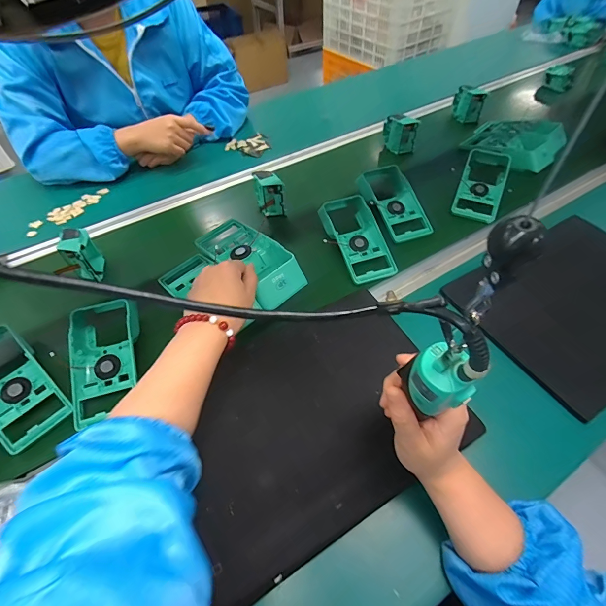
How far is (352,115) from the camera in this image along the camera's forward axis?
198.1 cm

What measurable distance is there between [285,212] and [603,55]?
123.7 cm

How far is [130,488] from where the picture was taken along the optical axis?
0.221 metres

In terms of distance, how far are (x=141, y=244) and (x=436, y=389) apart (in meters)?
1.071

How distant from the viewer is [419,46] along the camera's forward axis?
181.3 centimetres

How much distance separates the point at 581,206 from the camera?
634mm

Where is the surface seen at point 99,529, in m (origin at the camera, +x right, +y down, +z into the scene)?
(-0.116, 0.130, 0.198)

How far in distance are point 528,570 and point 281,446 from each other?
25.2cm

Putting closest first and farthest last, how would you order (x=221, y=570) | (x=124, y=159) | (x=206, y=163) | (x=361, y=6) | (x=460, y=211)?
(x=221, y=570) < (x=460, y=211) < (x=124, y=159) < (x=206, y=163) < (x=361, y=6)

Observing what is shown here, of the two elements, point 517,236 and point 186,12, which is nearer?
point 517,236

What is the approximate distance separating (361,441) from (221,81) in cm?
89.1

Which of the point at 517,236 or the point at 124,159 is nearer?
the point at 517,236

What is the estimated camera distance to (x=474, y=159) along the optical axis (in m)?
0.753

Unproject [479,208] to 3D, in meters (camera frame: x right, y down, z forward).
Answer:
(0.341, -0.183, 0.669)

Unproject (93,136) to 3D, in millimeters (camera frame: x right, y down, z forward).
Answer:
(-439, -348, 725)

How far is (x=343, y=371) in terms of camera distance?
45.5cm

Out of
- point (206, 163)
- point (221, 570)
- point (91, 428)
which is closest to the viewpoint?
point (91, 428)

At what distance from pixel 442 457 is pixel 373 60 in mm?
2167

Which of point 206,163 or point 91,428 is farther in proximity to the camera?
point 206,163

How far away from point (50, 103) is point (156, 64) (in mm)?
247

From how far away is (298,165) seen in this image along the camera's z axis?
2.991 feet

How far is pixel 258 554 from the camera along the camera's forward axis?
0.342 meters

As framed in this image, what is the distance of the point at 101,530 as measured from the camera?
0.649ft
